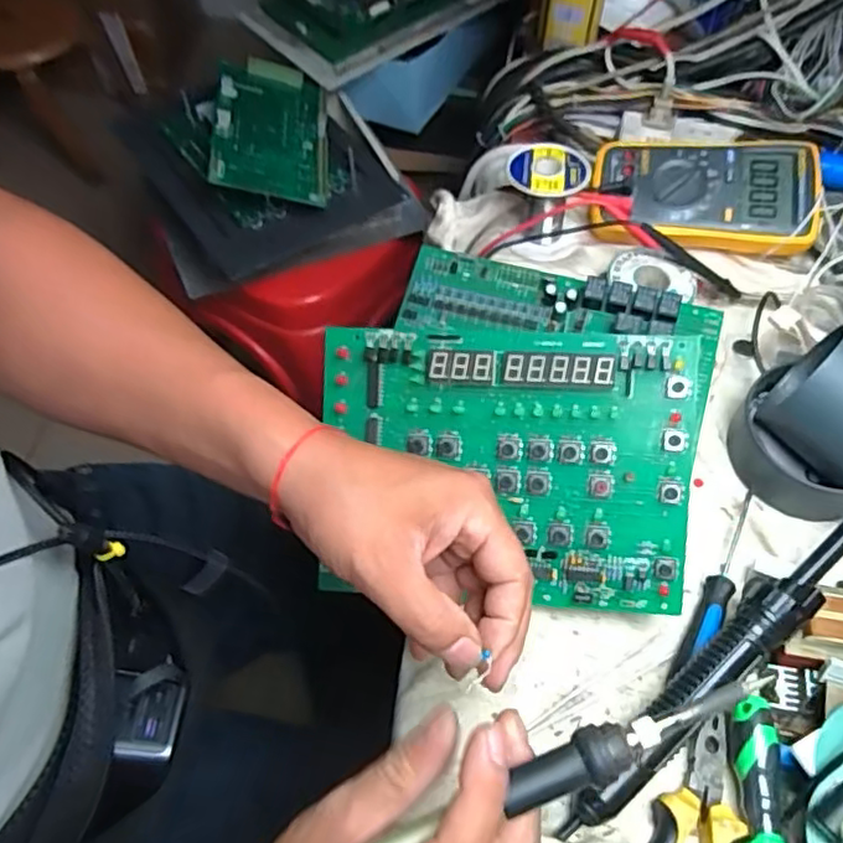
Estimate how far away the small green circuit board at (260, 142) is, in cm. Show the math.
Endpoints: (267, 60), (267, 197)
Real size ≈ 15.1 cm
Size in the image = 197 − 60 = 137 px
Focal length ≈ 700 px
Distance from the camera = focal length × real size / size in the image = 700 × 15.1 / 137 = 77.2 cm
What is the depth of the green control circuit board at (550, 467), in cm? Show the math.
Endpoints: (322, 413), (704, 413)
Real size ≈ 22.5 cm
Size in the image = 704 − 322 = 382 px
Distance from the camera = focal length × real size / size in the image = 700 × 22.5 / 382 = 41.2 cm
